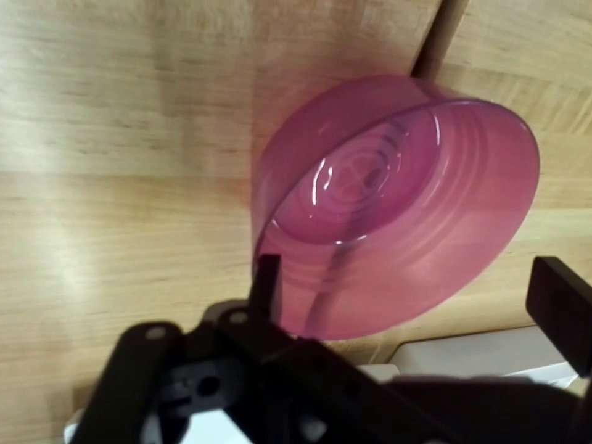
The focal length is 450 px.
Estimate how far from the lens the bowl at (471,184) is. Report lengths in centimeters. Format: JSON
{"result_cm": 20.5}
Please give distance of pixel (458,40) from the bowl at (471,184). Report lengths in centimeters. Format: JSON
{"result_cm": 6.4}
Camera distance of pixel (458,40) (centimeters)? Format: JSON
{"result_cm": 17.8}
does pixel (391,301) sit further than 50 cm away from the lens
Format: JSON
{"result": false}
Measure how far pixel (115,160) and pixel (60,238) are from each other. Report lengths in centimeters. Format: JSON
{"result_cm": 4.0}
